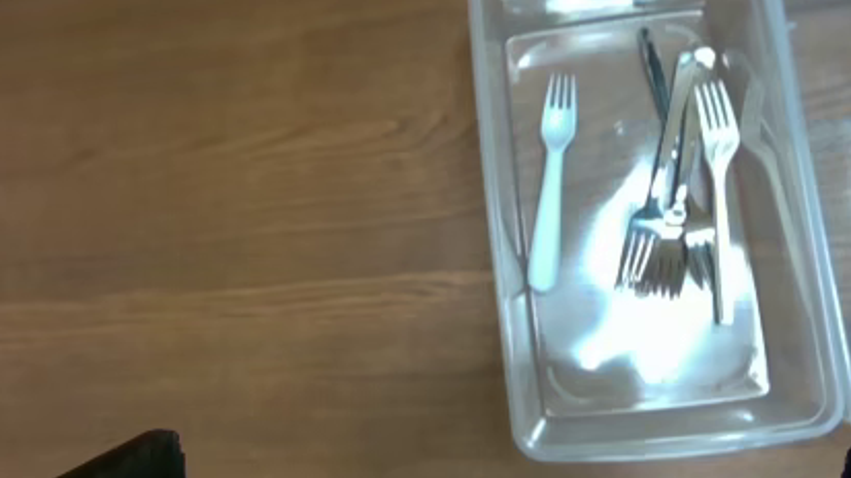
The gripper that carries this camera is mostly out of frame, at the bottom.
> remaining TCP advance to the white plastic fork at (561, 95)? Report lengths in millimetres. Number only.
430
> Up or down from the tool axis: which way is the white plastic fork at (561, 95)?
down
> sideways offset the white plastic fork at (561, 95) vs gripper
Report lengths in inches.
right 1.3
